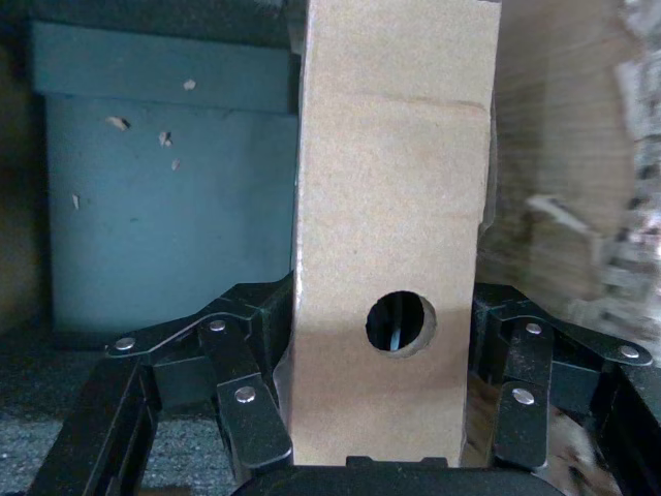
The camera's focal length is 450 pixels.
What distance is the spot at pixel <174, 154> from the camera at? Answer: From the viewpoint of this photo, the spot at pixel <174, 154> is 29.4 centimeters away.
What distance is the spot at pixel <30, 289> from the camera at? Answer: From the viewpoint of this photo, the spot at pixel <30, 289> is 31.6 centimeters away.
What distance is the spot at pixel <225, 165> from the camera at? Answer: From the viewpoint of this photo, the spot at pixel <225, 165> is 30.0 centimeters away.
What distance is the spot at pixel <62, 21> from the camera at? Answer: From the viewpoint of this photo, the spot at pixel <62, 21> is 26.9 centimeters away.
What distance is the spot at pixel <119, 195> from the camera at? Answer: From the viewpoint of this photo, the spot at pixel <119, 195> is 29.8 centimeters away.
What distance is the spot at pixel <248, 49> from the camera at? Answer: From the viewpoint of this photo, the spot at pixel <248, 49> is 28.7 centimeters away.
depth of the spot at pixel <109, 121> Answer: The spot at pixel <109, 121> has a depth from the camera of 28.6 centimeters.
